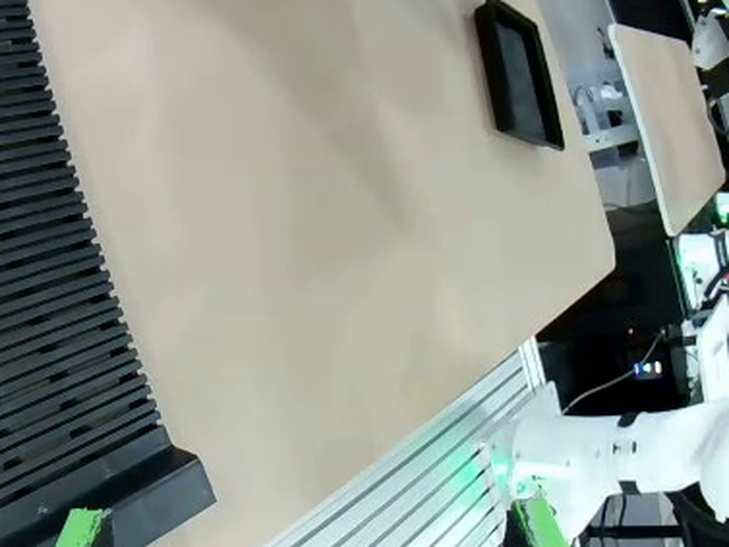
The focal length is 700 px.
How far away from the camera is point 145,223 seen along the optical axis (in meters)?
0.43

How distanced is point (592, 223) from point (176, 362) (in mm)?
740

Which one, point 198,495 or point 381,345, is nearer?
point 198,495

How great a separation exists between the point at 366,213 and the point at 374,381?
0.470 feet

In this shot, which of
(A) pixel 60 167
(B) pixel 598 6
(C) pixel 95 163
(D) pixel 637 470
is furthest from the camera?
(B) pixel 598 6

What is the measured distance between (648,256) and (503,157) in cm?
129.0

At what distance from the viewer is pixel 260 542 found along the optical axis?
0.45 meters

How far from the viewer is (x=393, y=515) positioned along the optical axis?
30.91 inches

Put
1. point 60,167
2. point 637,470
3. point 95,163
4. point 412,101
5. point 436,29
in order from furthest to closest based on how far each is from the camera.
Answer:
point 637,470 > point 436,29 > point 412,101 > point 95,163 > point 60,167

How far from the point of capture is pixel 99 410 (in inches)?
13.97

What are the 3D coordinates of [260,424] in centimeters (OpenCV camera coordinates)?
(-7.1, 10.3, 46.9)

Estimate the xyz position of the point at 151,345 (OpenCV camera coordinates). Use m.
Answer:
(-0.131, 0.043, 0.416)

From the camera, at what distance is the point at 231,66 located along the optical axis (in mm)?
511

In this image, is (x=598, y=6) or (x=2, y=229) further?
(x=598, y=6)

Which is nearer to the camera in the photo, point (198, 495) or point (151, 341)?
point (198, 495)

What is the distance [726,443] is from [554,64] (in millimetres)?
585

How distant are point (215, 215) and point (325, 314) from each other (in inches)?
4.74

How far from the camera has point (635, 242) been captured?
6.392 ft

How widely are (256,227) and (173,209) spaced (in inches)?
2.85

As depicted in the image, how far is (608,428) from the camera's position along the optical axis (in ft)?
3.10

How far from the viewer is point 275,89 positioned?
0.54m

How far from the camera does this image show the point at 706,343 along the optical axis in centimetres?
193.7

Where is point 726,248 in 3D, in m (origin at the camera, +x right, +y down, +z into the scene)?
(1.071, -0.089, 1.894)
